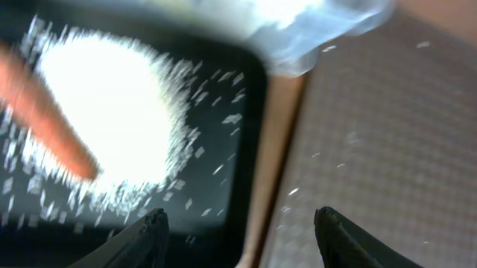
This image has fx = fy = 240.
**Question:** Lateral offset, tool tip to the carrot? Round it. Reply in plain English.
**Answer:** 15 cm to the left, roughly.

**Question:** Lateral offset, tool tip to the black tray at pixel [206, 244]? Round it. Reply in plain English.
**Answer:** 3 cm to the left, roughly.

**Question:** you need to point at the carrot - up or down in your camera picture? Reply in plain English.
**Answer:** Move the hand up.

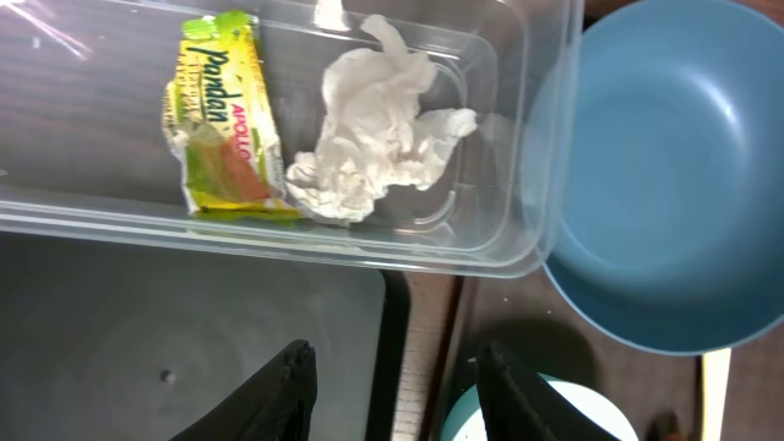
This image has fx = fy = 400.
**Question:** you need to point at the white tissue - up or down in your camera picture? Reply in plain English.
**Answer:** Move the hand up.

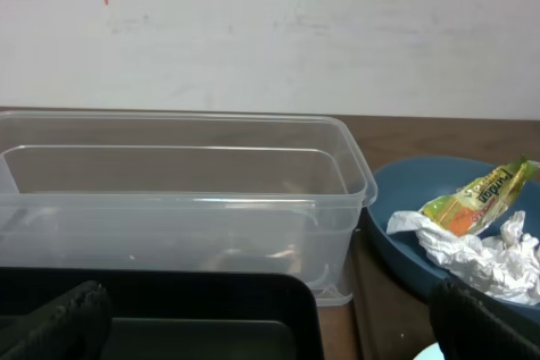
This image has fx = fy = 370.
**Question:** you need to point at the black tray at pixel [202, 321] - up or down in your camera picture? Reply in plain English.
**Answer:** Move the hand down.

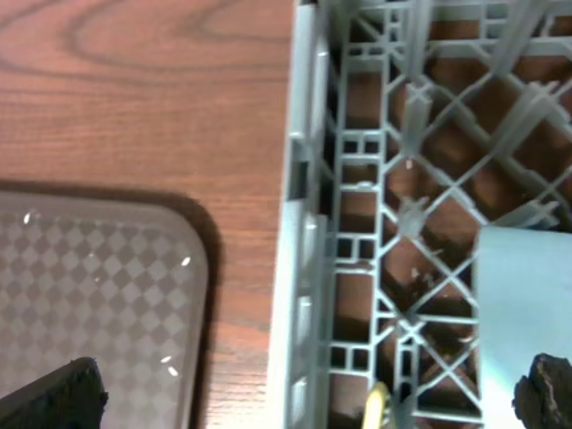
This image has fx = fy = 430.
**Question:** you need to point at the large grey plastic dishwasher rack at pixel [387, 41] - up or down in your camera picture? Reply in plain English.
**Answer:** Move the hand up.

